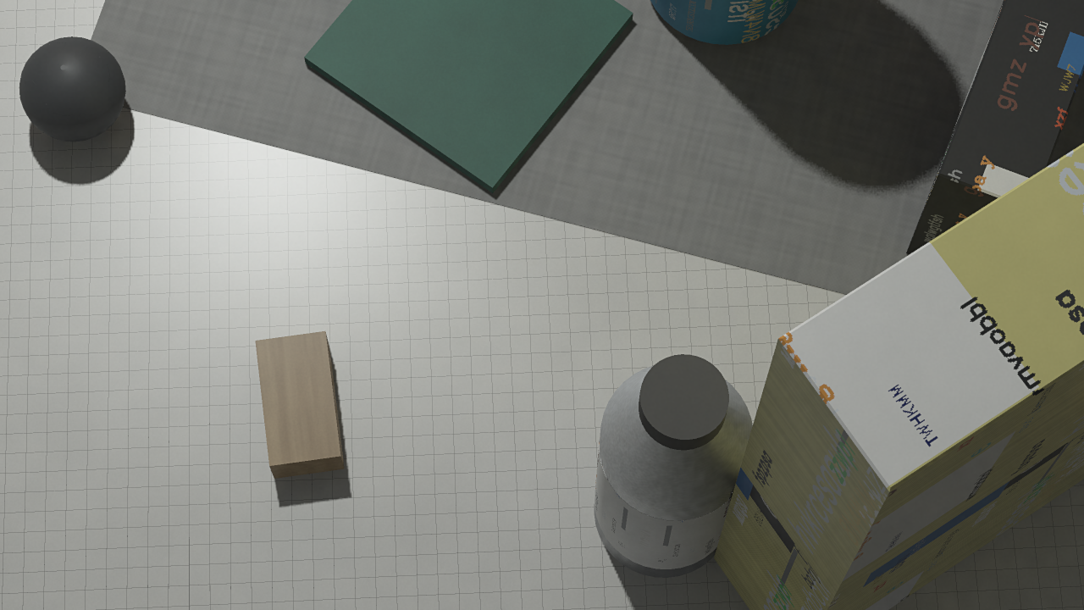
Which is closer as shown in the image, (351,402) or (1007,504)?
(1007,504)

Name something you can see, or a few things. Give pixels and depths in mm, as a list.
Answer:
- ball (72, 89): 994 mm
- bottle (669, 465): 853 mm

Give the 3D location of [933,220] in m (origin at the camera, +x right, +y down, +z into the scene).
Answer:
(0.153, -0.033, 0.973)

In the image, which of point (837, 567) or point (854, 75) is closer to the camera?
point (837, 567)

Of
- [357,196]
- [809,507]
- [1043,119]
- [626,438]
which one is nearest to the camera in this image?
[809,507]

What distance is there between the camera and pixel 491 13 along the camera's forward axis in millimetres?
1043

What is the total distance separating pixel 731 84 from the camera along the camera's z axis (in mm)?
1039

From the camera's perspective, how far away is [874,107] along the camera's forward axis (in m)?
1.036

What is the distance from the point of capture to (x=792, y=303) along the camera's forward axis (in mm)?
1009

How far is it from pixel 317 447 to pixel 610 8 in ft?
0.746

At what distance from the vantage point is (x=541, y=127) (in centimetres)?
102.7

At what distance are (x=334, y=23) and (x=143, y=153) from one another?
0.316 feet

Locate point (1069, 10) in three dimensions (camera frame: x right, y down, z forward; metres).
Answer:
(0.203, -0.113, 0.955)

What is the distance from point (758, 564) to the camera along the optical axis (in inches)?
35.67

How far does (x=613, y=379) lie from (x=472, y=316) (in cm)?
6.3

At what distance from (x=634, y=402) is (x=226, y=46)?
28.6 centimetres

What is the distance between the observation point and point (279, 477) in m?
0.984

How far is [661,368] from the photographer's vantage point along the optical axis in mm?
837
